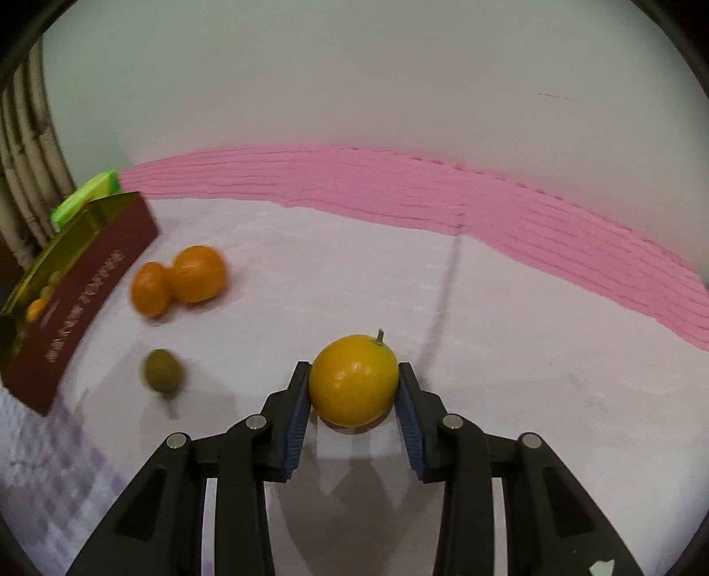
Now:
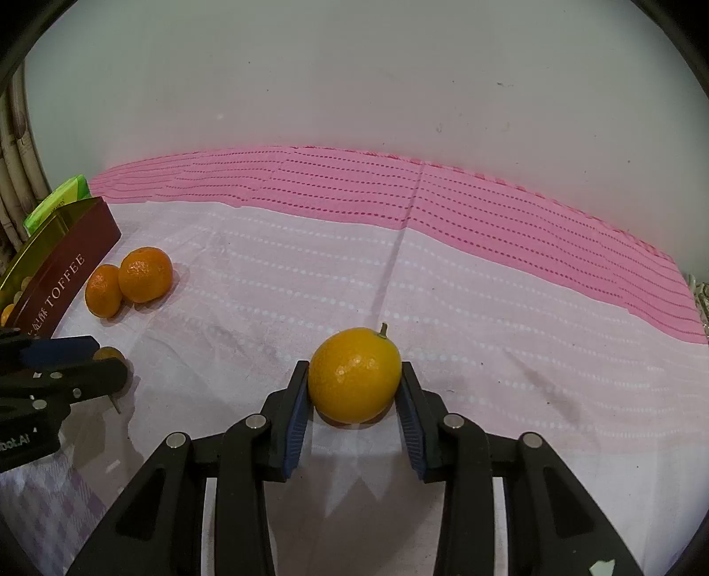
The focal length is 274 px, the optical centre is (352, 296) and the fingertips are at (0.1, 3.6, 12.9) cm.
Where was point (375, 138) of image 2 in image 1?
[416, 139]
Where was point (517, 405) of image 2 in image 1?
[551, 407]
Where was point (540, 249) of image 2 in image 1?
[577, 258]
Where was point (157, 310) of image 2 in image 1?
[213, 311]
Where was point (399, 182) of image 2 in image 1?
[448, 188]
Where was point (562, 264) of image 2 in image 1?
[596, 272]
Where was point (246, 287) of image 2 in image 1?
[307, 289]
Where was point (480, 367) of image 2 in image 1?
[520, 370]
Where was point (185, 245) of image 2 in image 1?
[236, 244]
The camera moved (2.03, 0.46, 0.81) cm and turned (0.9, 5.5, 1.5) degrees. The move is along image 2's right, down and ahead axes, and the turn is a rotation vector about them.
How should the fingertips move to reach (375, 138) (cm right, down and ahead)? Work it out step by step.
Match in image 1: (416, 139)
Lens distortion: too large to triangulate
Estimated depth ≈ 27.6 cm
Right of the camera ≈ 2.7 cm
Down from the camera ≈ -18.2 cm
Offset = (right, down, depth) - fingertips = (2.7, -18.2, 27.6) - (0.1, 3.6, 12.9) = (2.6, -21.8, 14.7) cm
If I closed now, would that point be between the fingertips? no
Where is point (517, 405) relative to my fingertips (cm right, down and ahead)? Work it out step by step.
Match in image 1: (551, 407)
Lens distortion: too large to triangulate
Estimated depth ≈ 11.2 cm
Right of the camera ≈ 8.3 cm
Down from the camera ≈ 5.5 cm
Offset = (right, down, depth) - fingertips = (8.3, 5.5, 11.2) - (0.1, 3.6, 12.9) = (8.2, 1.9, -1.7) cm
If I closed now, would that point be between the fingertips? no
